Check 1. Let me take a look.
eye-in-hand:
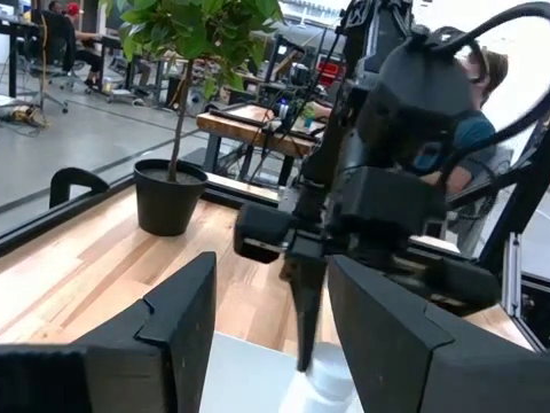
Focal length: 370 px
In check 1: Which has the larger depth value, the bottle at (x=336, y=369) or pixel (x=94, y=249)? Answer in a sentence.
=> Between the bottle at (x=336, y=369) and pixel (x=94, y=249), the greater distance from the camera belongs to pixel (x=94, y=249).
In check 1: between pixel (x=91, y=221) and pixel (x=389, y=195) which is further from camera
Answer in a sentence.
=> Comparing pixel (x=389, y=195) and pixel (x=91, y=221), the more distant object is pixel (x=91, y=221).
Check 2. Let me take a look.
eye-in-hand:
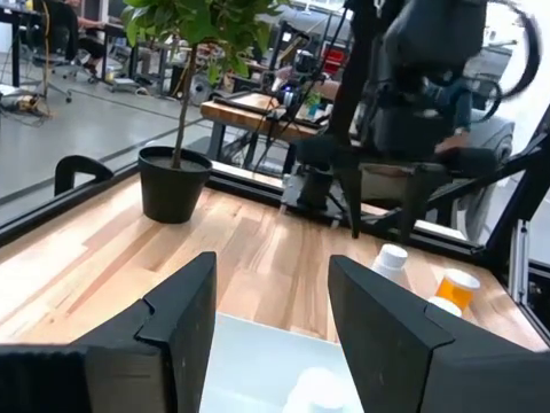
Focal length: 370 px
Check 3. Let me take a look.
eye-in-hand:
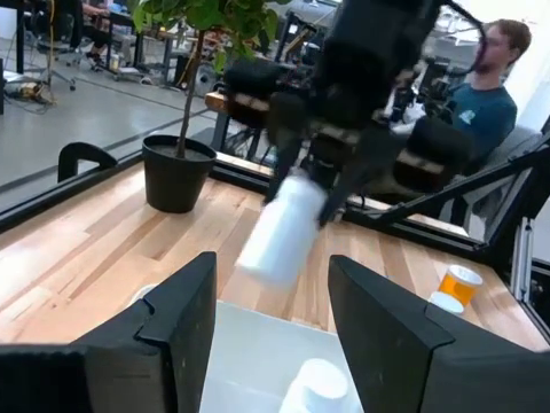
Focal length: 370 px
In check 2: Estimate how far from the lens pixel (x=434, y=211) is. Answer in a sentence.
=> Pixel (x=434, y=211) appears at a camera distance of 80.9 cm.
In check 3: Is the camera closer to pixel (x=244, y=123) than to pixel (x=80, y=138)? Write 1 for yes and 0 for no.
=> 1
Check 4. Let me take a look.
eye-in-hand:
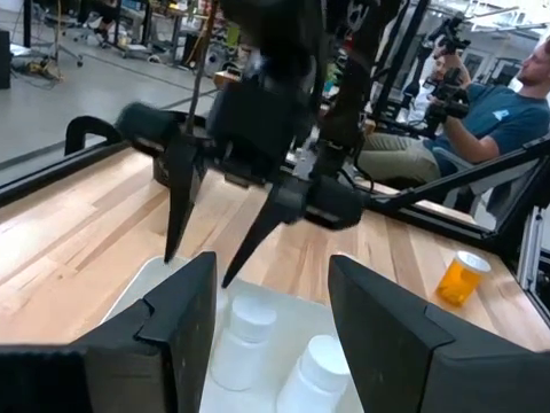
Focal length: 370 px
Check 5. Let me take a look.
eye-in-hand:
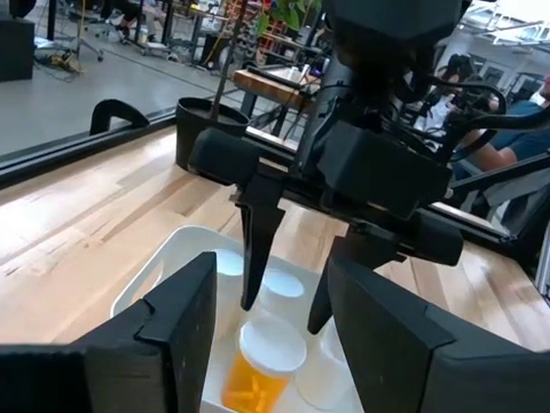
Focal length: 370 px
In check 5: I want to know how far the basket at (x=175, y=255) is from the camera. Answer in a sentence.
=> The camera depth at the basket at (x=175, y=255) is 30.9 cm.
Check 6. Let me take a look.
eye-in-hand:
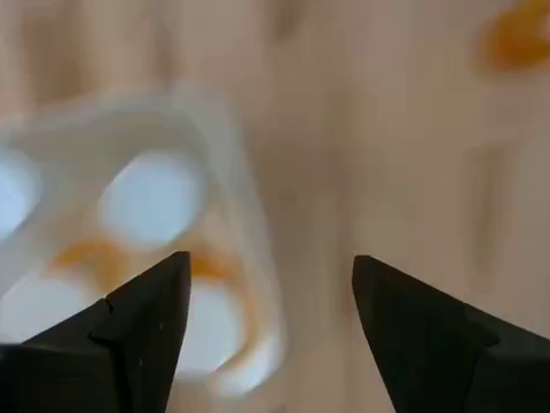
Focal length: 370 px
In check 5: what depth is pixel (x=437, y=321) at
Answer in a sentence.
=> Along the camera's viewing axis, pixel (x=437, y=321) is 6.8 cm out.
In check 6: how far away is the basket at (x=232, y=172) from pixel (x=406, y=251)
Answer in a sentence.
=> The distance separating pixel (x=406, y=251) and the basket at (x=232, y=172) is roughly 12.9 cm.
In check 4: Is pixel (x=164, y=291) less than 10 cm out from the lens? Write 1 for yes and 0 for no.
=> 1
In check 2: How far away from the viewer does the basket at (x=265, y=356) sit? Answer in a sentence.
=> The basket at (x=265, y=356) has a depth from the camera of 31.3 cm.
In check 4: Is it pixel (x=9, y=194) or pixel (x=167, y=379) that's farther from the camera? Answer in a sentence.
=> Comparing pixel (x=167, y=379) and pixel (x=9, y=194), the more distant object is pixel (x=9, y=194).
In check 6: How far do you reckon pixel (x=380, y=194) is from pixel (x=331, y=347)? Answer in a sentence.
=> Going straight from pixel (x=380, y=194) to pixel (x=331, y=347) covers 11.1 cm.
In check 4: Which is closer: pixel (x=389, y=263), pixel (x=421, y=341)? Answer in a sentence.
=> Between pixel (x=389, y=263) and pixel (x=421, y=341), the one that comes first in depth is pixel (x=421, y=341).
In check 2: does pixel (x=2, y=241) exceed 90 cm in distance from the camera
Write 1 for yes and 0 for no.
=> 0
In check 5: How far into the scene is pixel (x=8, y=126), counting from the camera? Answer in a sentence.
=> The camera depth at pixel (x=8, y=126) is 248.1 cm.
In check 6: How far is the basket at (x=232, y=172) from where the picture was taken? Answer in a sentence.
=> The distance between the camera and the basket at (x=232, y=172) comes out to 22.6 cm.
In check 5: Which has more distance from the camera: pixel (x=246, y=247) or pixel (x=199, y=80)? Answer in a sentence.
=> Between pixel (x=199, y=80) and pixel (x=246, y=247), the one lying at greater depth is pixel (x=199, y=80).
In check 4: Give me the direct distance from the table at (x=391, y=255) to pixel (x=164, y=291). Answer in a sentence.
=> The table at (x=391, y=255) and pixel (x=164, y=291) are 57.1 cm apart.
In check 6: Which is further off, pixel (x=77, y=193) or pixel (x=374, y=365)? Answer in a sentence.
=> In terms of distance to the camera, between pixel (x=77, y=193) and pixel (x=374, y=365) the larger belongs to pixel (x=374, y=365).
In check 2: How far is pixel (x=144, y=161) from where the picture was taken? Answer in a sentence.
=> Pixel (x=144, y=161) has a depth from the camera of 55.0 cm.
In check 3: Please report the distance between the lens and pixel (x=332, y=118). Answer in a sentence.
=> By my estimate, pixel (x=332, y=118) is 28.5 cm from the camera.
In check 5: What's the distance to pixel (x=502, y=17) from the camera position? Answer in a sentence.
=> From the lens, pixel (x=502, y=17) is about 359.4 cm away.
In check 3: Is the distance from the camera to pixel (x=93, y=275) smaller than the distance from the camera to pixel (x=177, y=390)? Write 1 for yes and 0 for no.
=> 0
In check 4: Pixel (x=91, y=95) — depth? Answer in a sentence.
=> Pixel (x=91, y=95) is at a depth of 383.6 cm.
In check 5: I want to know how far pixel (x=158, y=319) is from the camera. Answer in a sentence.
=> The distance between the camera and pixel (x=158, y=319) comes out to 6.6 cm.
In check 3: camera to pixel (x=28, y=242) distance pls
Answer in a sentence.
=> Pixel (x=28, y=242) appears at a camera distance of 42.5 cm.
